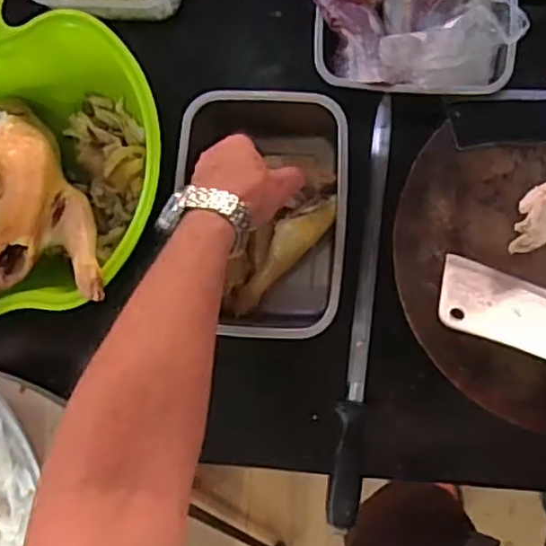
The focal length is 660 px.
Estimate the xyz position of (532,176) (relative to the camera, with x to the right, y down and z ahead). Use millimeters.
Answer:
(238, -89, 581)

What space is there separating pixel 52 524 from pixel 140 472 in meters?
0.049

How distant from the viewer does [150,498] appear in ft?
1.222

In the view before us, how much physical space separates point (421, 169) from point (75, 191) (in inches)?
12.60

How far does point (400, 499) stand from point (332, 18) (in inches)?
21.33

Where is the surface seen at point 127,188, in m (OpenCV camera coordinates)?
(-0.138, -0.084, 0.664)

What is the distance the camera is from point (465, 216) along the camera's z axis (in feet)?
1.936

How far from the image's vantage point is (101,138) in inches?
25.99

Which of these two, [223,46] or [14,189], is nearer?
[14,189]

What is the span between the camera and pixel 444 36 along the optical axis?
0.551 metres

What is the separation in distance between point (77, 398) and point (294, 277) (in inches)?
11.44

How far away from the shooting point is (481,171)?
0.590 m

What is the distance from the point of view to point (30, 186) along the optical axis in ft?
1.968

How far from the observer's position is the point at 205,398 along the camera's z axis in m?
0.453

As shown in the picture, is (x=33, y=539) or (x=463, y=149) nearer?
(x=33, y=539)

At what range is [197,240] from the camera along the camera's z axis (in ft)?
1.566

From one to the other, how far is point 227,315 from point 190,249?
0.183m

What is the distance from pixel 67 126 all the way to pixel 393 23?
338 millimetres

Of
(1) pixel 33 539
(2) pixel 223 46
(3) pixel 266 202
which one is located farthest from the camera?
(2) pixel 223 46

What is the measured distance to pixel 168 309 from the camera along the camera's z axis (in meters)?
0.441

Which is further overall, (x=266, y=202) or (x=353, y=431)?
(x=353, y=431)

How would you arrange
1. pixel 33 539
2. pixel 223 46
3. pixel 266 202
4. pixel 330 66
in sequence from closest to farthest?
pixel 33 539 → pixel 266 202 → pixel 330 66 → pixel 223 46

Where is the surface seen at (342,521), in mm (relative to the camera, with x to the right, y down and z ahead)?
(66, 226, 616)
